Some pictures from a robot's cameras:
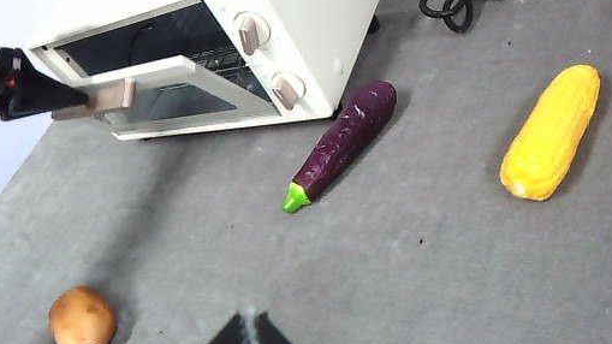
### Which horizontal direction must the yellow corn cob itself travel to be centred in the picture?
left

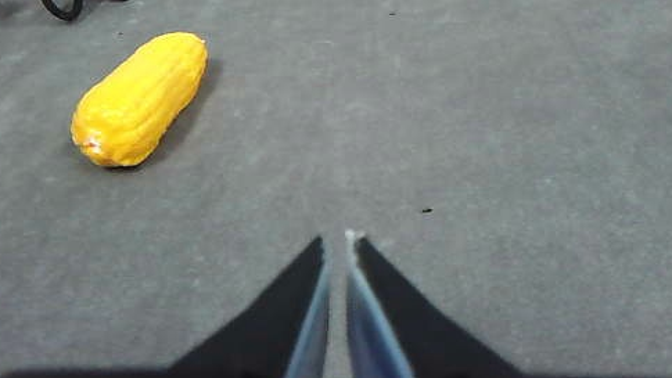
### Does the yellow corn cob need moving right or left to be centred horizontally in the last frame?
right

